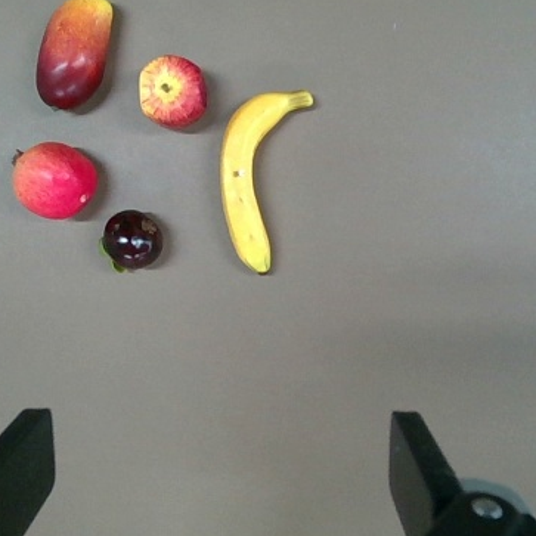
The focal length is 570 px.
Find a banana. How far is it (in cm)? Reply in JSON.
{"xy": [260, 114], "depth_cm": 57.4}
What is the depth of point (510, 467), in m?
0.61
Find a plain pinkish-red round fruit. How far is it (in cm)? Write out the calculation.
Location: (53, 177)
Opposite edges: (12, 180), (96, 180)
Span in the image = 96 - 12 = 84 px
Actual span ≈ 8.0 cm
Depth = focal length × actual span / span in the image = 570 × 8.0 / 84 = 54.3 cm
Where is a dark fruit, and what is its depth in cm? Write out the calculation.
Location: (132, 241)
Opposite edges: (102, 240), (161, 240)
Span in the image = 161 - 102 = 59 px
Actual span ≈ 5.8 cm
Depth = focal length × actual span / span in the image = 570 × 5.8 / 59 = 56.0 cm
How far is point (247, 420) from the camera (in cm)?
61.9
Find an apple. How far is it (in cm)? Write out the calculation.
Location: (172, 84)
Opposite edges: (172, 55), (172, 127)
Span in the image = 127 - 55 = 72 px
Actual span ≈ 6.9 cm
Depth = focal length × actual span / span in the image = 570 × 6.9 / 72 = 54.6 cm
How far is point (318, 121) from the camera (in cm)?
60.4
